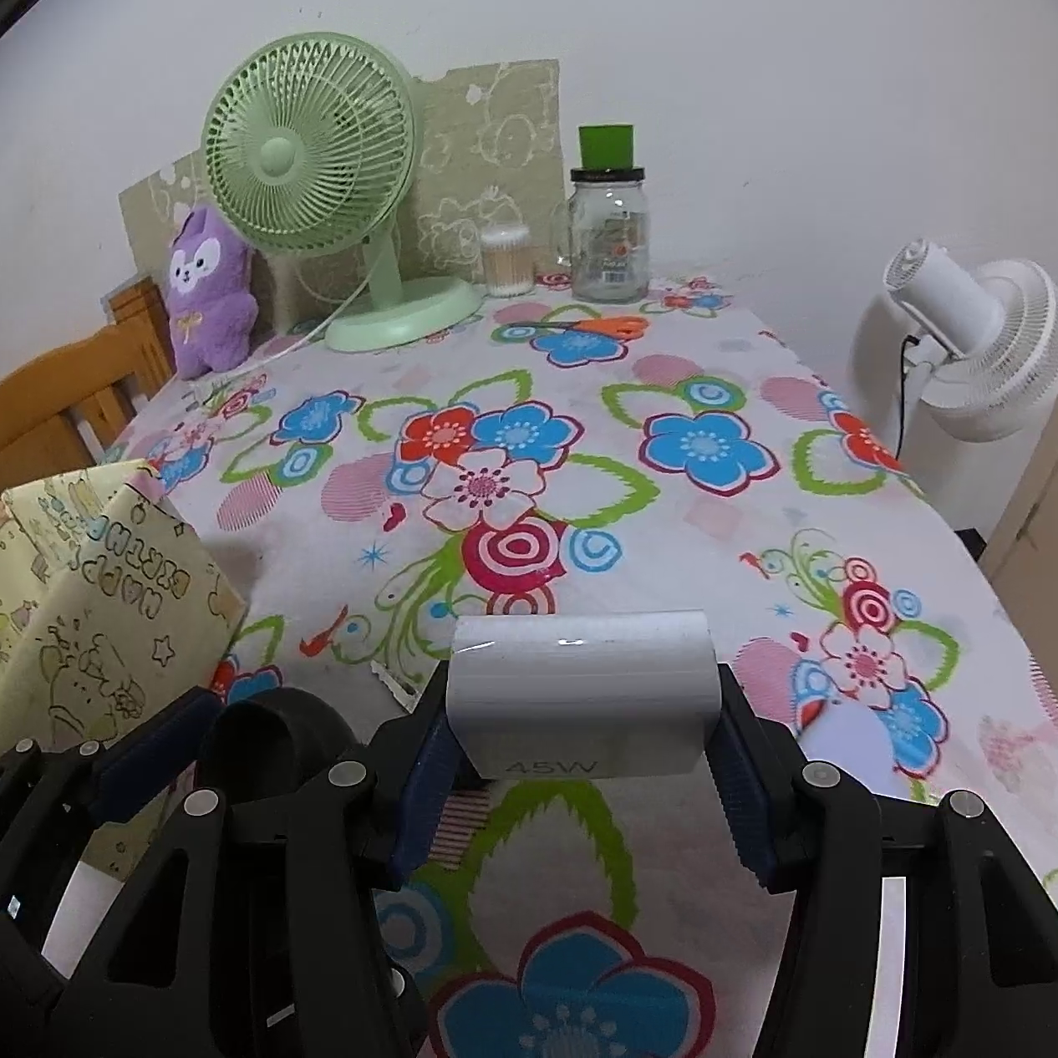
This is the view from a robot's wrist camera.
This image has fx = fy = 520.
The white charger at (581, 695) measures five centimetres across.
